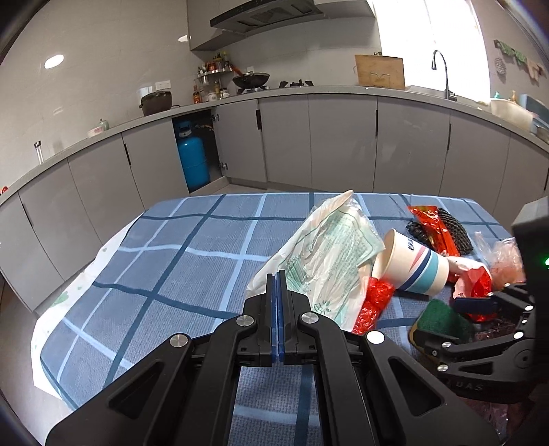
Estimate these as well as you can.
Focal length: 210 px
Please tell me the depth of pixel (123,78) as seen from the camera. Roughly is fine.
Depth: 116 centimeters.
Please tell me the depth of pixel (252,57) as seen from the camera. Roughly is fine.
Depth: 165 centimeters.
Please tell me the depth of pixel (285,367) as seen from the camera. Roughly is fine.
Depth: 17 centimeters.
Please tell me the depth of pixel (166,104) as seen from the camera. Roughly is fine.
Depth: 129 centimeters.
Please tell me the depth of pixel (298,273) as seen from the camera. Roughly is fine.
Depth: 14 centimeters.
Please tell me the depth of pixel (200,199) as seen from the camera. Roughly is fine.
Depth: 51 centimeters.
